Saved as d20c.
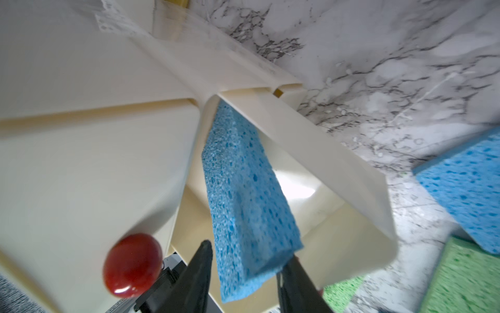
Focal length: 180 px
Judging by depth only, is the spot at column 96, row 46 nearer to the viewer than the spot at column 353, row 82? yep
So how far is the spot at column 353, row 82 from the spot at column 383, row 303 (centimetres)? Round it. 25
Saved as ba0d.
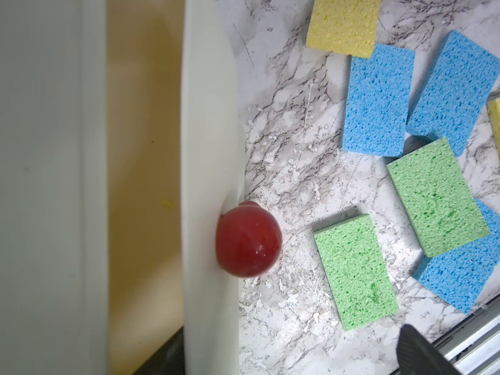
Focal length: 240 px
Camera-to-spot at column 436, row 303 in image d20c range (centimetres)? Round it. 16
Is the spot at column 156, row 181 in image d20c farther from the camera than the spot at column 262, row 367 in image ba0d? nope
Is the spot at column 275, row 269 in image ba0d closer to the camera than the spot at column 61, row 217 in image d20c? nope
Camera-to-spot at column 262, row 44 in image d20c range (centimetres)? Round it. 21
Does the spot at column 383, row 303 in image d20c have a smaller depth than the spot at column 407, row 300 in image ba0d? yep
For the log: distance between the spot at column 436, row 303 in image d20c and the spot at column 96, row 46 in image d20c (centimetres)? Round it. 31
